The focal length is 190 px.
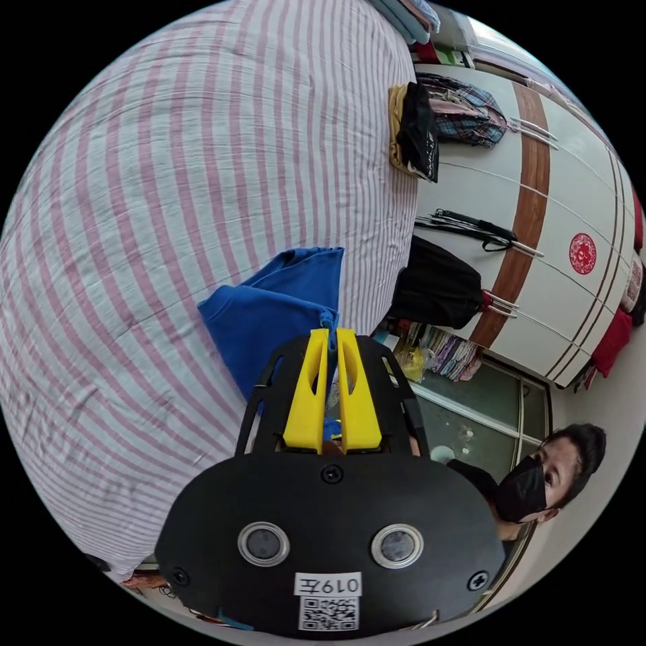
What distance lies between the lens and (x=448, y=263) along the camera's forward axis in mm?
1285

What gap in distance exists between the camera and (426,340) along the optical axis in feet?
6.826

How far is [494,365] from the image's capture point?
2.110 meters

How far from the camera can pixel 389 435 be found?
0.062 m

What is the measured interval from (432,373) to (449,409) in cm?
53.6

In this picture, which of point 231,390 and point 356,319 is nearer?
point 231,390

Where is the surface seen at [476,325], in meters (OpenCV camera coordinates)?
(1.463, -0.022, 1.499)

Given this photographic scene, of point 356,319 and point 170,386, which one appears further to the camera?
point 356,319

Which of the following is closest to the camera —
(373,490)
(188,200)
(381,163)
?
(373,490)

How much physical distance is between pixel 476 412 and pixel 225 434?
257.8cm

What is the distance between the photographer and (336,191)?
35.6cm

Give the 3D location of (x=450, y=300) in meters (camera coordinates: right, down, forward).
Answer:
(1.076, -0.236, 1.427)

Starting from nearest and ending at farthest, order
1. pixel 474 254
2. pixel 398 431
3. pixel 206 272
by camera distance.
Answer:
pixel 398 431 < pixel 206 272 < pixel 474 254

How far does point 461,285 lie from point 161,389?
1.821 meters

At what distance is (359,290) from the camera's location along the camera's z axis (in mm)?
627

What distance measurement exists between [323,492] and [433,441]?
222.7 cm

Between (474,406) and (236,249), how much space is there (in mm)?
2719

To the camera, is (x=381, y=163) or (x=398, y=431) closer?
(x=398, y=431)

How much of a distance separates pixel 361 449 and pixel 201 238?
0.265 meters

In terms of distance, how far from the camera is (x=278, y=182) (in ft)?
0.800

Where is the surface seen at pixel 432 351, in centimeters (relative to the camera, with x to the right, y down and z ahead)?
(127.9, 28.8, 206.8)

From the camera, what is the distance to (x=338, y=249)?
1.429 feet

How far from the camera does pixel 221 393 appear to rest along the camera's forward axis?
0.308 metres
